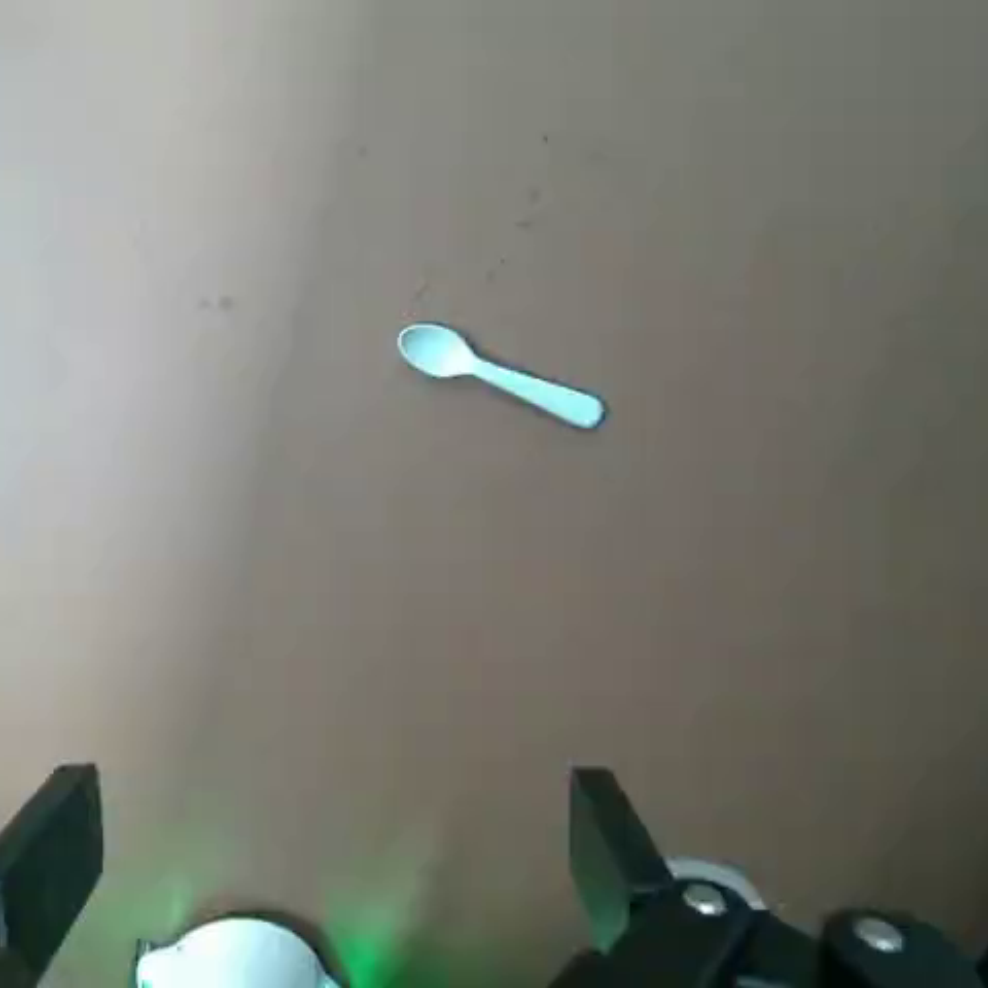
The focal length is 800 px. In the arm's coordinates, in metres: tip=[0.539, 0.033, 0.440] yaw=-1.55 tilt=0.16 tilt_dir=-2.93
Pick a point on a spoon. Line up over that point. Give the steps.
Spoon: at (431, 348)
Spot straight below the gripper: (356, 409)
Error right in the picture ≈ 0.053 m
Error up in the picture ≈ 0.042 m
Picture right, in the arm's axes = (cos(yaw), sin(yaw)) = (cos(-1.55), sin(-1.55)) = (0.021, -1.000)
Picture up, in the arm's axes = (-sin(yaw), cos(yaw)) = (1.000, 0.021)
Move = error right × picture right + error up × picture up = 0.053 × (0.021, -1.000) + 0.042 × (1.000, 0.021) = (0.043, -0.052) m
Goal = tip + move = (0.539, 0.033) + (0.043, -0.052) = (0.582, -0.019) m
Distance to move = √(0.043² + (-0.052)²) = 0.067 m
Lined up to begin with (within 0.02 m)? 0.067 ≥ 0.02, so no
